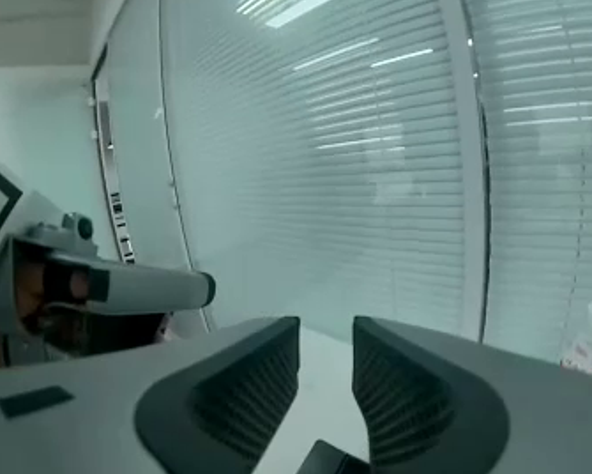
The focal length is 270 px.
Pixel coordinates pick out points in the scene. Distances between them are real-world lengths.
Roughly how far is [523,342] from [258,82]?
86.3cm

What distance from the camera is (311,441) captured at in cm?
42.2

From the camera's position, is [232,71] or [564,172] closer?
[564,172]

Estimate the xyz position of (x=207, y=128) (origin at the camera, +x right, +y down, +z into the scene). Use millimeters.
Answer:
(-310, -361, 854)

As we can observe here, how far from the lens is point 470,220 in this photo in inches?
14.82

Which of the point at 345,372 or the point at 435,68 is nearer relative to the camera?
the point at 435,68

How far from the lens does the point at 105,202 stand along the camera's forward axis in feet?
7.78

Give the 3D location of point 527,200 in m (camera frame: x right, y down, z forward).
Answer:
(0.377, -0.047, 0.339)

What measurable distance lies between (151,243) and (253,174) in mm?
1093

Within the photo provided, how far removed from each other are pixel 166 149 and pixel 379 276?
39.58 inches

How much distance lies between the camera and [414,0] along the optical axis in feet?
1.11

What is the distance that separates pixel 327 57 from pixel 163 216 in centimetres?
109.9

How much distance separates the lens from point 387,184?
0.51 m

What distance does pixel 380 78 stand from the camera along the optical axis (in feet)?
1.44

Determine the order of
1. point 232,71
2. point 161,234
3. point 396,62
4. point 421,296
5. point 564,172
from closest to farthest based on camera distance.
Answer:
point 564,172, point 396,62, point 421,296, point 232,71, point 161,234

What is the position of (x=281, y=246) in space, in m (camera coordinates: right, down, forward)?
(-0.041, 0.028, 0.768)

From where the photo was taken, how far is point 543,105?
0.901ft

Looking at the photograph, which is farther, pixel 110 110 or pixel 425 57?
pixel 110 110

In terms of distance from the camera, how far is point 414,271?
0.52m

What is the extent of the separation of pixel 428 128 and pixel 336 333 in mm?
566

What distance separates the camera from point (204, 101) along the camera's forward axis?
827 mm

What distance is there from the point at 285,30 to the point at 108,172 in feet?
8.44

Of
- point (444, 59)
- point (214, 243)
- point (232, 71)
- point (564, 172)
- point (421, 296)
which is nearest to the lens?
point (564, 172)
